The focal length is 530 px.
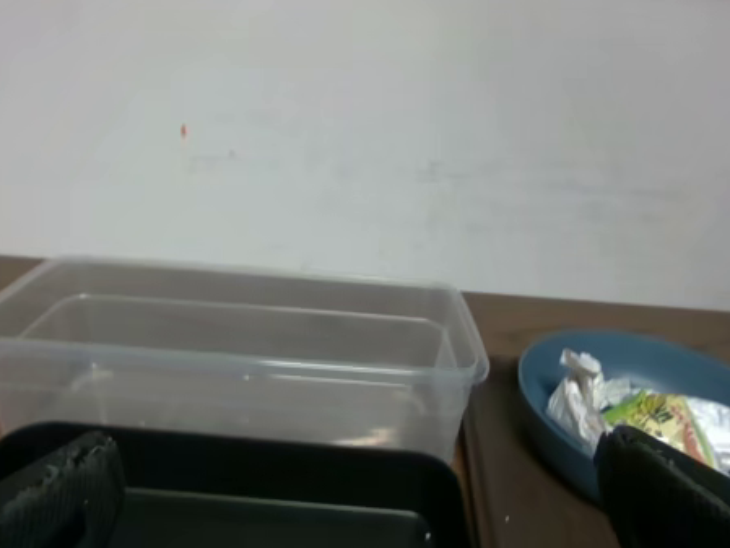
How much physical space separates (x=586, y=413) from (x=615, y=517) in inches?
12.78

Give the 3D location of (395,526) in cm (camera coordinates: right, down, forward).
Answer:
(1.9, 15.4, 32.3)

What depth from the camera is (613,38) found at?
1.777ft

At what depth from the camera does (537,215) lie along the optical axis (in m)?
0.617

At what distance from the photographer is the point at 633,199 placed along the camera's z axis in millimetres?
609

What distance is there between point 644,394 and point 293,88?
44.0cm

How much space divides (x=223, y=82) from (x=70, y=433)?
386mm

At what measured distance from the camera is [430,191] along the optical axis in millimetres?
606

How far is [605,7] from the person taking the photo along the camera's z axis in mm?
530

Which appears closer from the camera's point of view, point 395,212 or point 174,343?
point 174,343

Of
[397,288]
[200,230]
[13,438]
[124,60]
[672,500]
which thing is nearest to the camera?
[672,500]

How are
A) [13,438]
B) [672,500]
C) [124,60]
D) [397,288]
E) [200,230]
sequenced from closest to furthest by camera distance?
[672,500]
[13,438]
[397,288]
[124,60]
[200,230]

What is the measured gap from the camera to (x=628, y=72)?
1.819 ft

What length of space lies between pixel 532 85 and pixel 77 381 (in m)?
0.503

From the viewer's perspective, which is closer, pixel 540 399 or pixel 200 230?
pixel 540 399

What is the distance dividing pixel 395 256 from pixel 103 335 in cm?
33.4

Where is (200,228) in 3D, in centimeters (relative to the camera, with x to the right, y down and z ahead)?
(-19.5, -5.4, 62.4)

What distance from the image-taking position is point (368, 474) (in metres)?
0.327

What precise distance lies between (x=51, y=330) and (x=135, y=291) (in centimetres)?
6.7

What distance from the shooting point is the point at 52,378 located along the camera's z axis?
12.32 inches

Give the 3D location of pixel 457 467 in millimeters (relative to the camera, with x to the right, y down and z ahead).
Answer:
(65, 137, 374)

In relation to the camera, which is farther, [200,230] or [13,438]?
[200,230]

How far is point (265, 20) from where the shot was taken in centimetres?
53.4
